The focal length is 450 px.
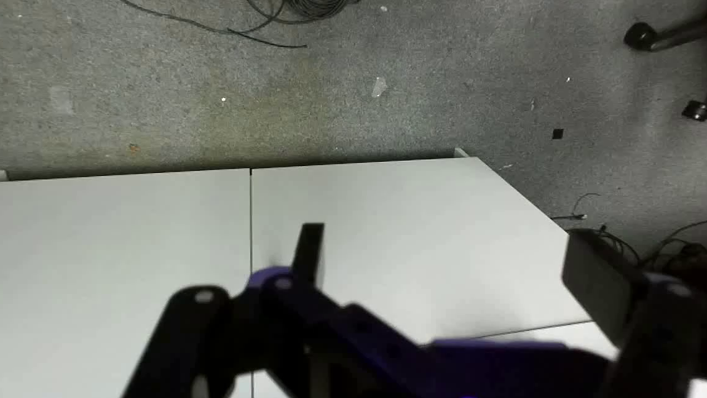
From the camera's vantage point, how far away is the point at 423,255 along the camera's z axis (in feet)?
2.69

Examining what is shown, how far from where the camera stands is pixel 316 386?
0.10 meters

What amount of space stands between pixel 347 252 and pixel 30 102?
83.2 centimetres

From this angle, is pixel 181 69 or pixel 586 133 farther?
pixel 586 133

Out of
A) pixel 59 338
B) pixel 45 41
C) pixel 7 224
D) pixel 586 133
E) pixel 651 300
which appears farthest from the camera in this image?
pixel 586 133

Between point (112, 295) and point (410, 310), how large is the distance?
1.491 feet

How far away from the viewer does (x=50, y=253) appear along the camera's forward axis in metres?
0.78

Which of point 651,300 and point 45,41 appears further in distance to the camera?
point 45,41

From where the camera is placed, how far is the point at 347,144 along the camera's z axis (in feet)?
4.17

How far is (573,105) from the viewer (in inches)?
55.25

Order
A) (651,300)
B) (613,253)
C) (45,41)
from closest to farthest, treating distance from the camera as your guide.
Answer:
(651,300) → (613,253) → (45,41)

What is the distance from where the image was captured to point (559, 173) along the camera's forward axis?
1.51 metres

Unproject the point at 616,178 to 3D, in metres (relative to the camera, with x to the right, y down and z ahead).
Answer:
(0.917, -0.073, 1.579)

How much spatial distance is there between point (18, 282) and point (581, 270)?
82.7 centimetres

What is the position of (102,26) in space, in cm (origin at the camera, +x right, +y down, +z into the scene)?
(-56.0, -38.7, 100.6)

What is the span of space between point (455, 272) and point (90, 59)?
0.93 m

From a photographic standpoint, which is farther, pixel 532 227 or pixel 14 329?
pixel 532 227

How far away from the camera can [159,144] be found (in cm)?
114.1

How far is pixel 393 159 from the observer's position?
4.361ft

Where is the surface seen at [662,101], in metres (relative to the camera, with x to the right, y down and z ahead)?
(1.008, -0.319, 1.482)

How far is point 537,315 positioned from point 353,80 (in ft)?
2.51

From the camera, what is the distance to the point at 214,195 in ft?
3.29

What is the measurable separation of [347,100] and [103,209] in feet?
2.12
